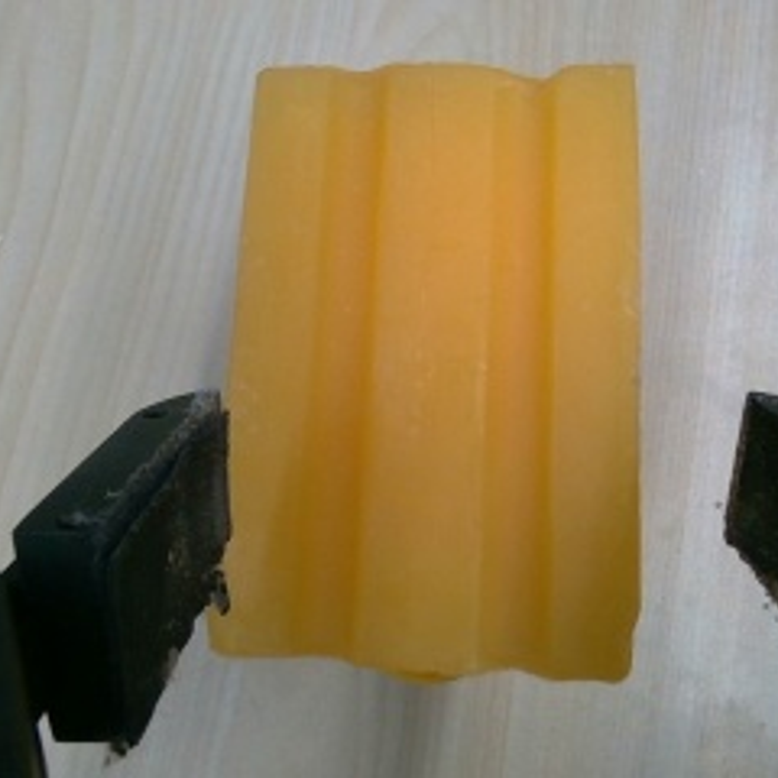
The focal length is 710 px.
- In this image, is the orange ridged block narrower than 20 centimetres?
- yes
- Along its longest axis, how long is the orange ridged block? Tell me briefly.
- Along its longest axis, the orange ridged block measures 10.7 centimetres.
